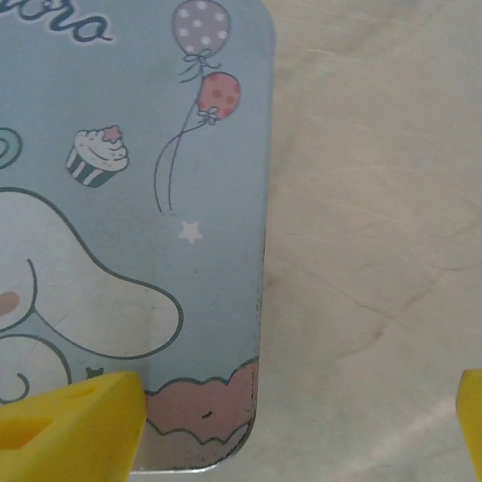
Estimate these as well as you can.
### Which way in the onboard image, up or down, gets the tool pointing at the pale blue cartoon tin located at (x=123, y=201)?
up

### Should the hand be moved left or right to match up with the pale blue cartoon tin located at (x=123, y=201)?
left

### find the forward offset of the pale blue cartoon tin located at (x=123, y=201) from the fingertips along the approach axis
1.0 inches

